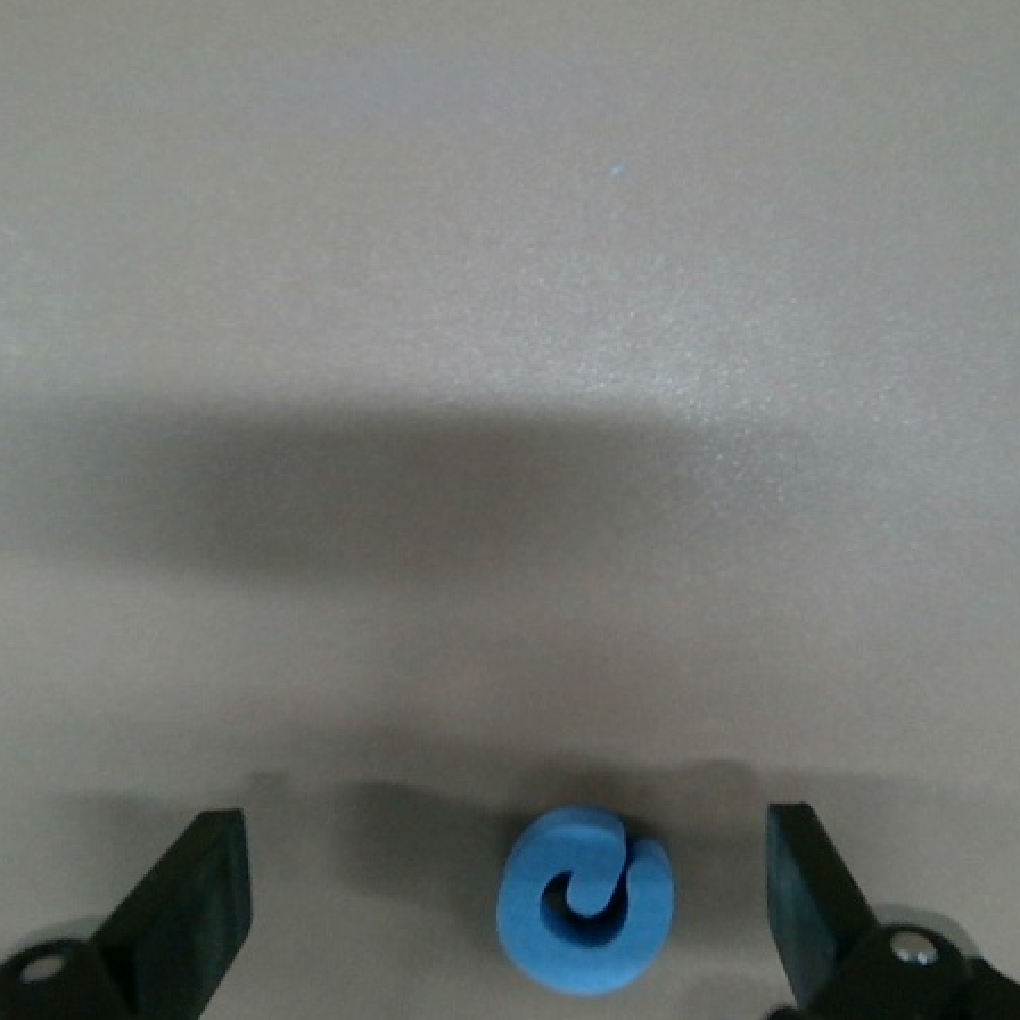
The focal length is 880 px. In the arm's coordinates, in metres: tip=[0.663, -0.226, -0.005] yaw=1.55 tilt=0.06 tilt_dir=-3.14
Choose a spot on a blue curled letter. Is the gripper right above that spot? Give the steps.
Blue curled letter: at (590, 943)
Spot straight below the gripper: (509, 817)
Offset right in the image ≈ 0.014 m
Offset up in the image ≈ -0.021 m
Image right, in the arm's axes = (cos(yaw), sin(yaw)) = (cos(1.55), sin(1.55)) = (0.021, 1.000)
Image up, in the arm's axes = (-sin(yaw), cos(yaw)) = (-1.000, 0.021)
Move = offset right · image right + offset up · image up = 0.014 · (0.021, 1.000) + (-0.021) · (-1.000, 0.021) = (0.021, 0.014) m
Target = tip + move = (0.663, -0.226) + (0.021, 0.014) = (0.684, -0.212) m
Length of the move = √(0.021² + 0.014²) = 0.025 m
Lined up (within 0.02 m)? 0.025 ≥ 0.02, so no
